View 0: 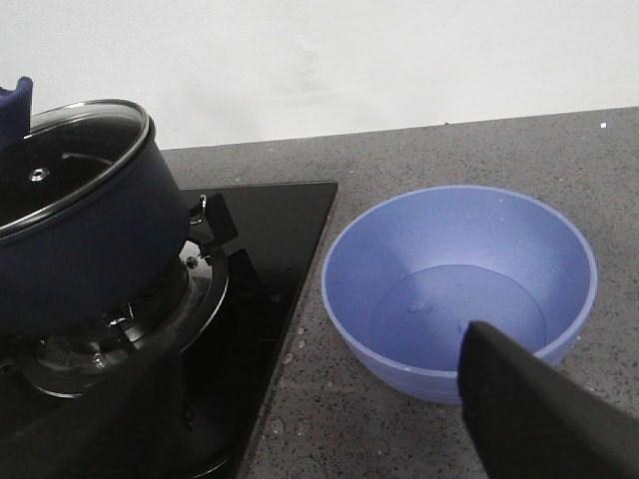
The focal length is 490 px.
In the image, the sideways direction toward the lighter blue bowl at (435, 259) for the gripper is right.
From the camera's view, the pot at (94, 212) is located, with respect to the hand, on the left.
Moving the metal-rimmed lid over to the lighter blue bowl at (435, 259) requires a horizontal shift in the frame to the right.
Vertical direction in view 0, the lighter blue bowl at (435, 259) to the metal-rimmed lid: up.
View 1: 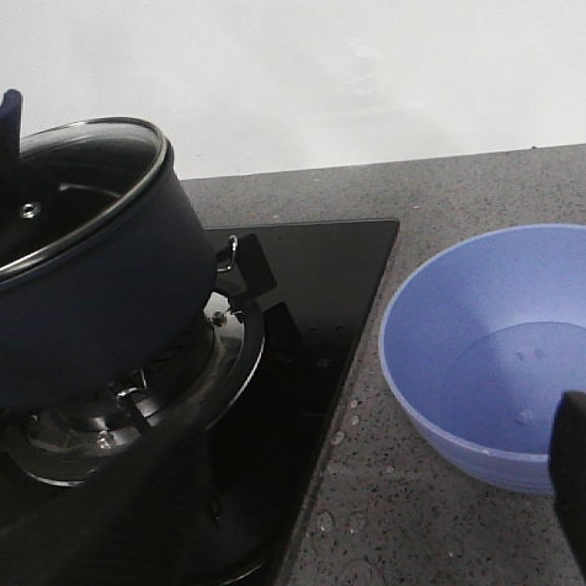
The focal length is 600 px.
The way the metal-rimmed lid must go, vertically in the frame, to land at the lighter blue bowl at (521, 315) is down.
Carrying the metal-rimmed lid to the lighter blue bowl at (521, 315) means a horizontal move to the right in the frame.
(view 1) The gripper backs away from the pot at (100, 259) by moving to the right.
